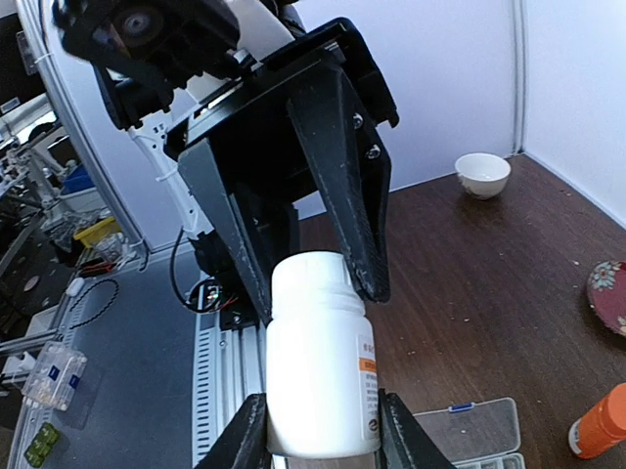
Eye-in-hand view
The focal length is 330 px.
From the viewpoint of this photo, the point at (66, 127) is 52.9 centimeters away.
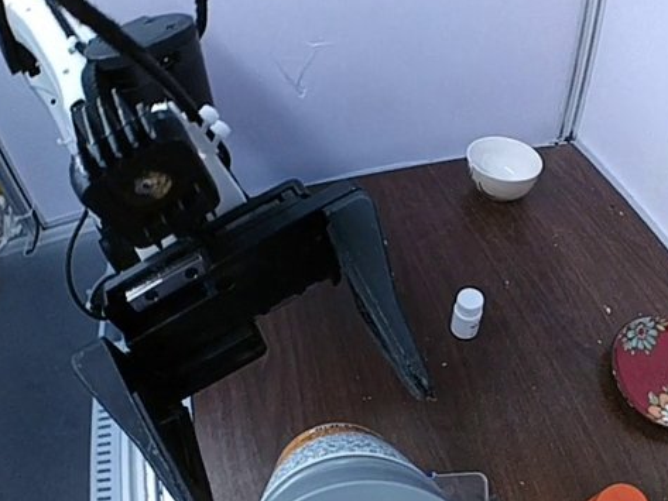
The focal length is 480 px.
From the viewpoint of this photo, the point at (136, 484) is 43.8 centimeters away.
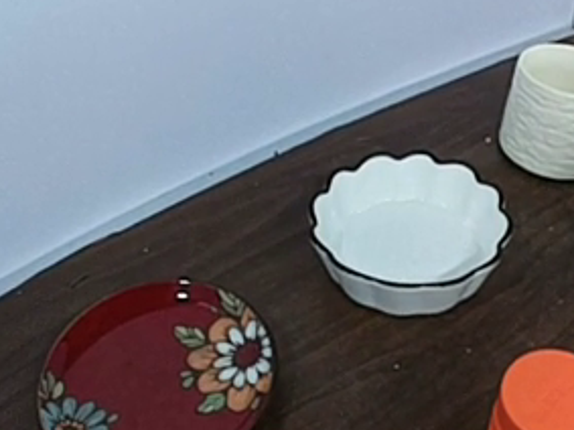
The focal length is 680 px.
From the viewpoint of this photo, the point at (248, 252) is 51.6 centimeters away.
